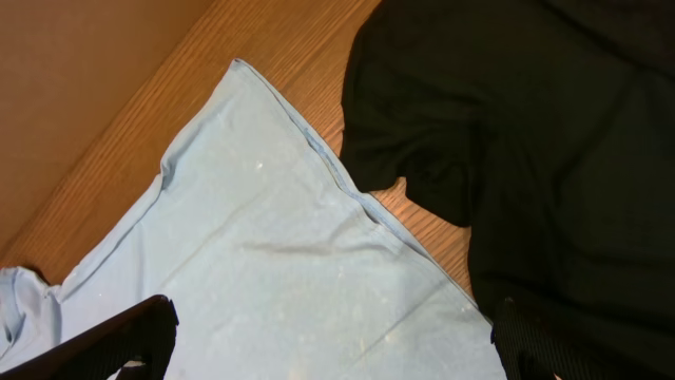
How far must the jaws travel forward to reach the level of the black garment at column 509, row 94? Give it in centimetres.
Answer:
approximately 29.2 cm
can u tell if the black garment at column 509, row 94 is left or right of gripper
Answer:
right
